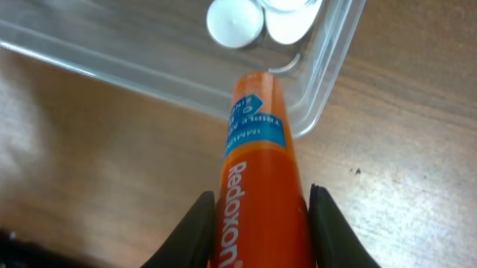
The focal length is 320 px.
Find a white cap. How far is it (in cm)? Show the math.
Pixel: (236, 11)
Edge pixels: (207, 19), (263, 19)
Apparent size = 263 − 207 = 56 px
True size ≈ 3.1 cm
Depth = focal length × true size / apparent size = 320 × 3.1 / 56 = 17.7 cm
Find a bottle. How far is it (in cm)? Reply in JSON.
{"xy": [262, 238], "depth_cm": 7.0}
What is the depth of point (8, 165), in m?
0.379
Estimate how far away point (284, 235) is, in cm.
7.0
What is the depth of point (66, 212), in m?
0.385
